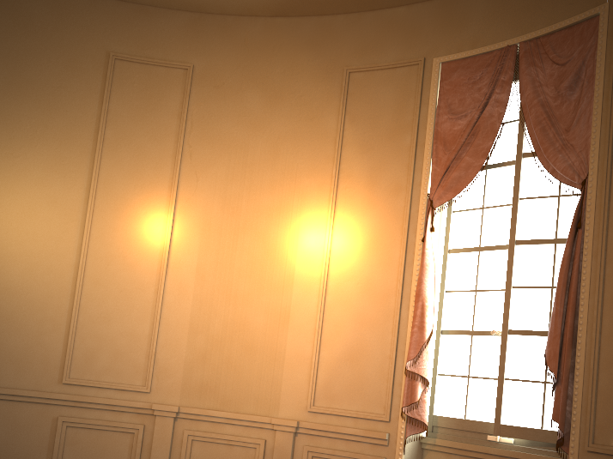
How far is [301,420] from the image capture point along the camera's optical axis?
19.2 ft

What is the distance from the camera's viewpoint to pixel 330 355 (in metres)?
5.88

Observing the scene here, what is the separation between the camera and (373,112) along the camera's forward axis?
6197 mm

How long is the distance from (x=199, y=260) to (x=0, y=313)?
1633 mm

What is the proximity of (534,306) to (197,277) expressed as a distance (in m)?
2.74

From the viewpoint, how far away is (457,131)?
5677mm

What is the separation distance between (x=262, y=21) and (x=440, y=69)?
5.60ft

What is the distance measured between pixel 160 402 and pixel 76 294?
1117 millimetres

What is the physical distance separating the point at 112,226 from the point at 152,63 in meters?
1.46

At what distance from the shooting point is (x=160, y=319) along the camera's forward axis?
20.6 ft

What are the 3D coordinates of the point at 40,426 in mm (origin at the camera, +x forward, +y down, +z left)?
(5999, 1580, 2131)

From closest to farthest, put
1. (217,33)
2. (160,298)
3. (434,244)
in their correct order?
(434,244), (160,298), (217,33)

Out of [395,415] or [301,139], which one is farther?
[301,139]

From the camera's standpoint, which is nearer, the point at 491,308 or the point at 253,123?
the point at 491,308

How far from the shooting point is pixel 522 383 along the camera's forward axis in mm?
4982

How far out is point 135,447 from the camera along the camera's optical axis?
604 centimetres

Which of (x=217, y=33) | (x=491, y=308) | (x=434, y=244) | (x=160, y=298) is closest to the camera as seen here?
(x=491, y=308)

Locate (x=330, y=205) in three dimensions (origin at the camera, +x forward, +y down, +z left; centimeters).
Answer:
(615, -19, -19)

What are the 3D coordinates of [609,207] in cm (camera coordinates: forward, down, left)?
(457, -13, -181)

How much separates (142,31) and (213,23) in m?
0.61

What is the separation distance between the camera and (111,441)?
6.06 metres

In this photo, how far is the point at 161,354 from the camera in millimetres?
6205
